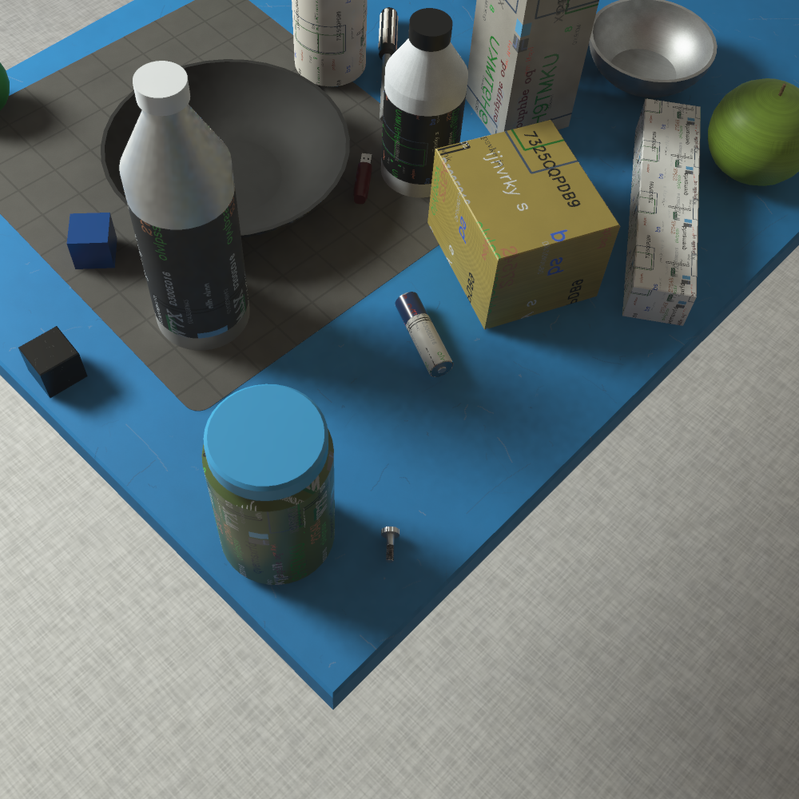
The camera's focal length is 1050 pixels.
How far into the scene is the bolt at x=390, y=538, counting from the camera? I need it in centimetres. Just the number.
66.5
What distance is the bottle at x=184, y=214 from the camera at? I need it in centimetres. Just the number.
62.5
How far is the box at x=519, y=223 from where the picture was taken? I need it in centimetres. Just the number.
71.5
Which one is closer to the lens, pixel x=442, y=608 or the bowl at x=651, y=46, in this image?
bowl at x=651, y=46
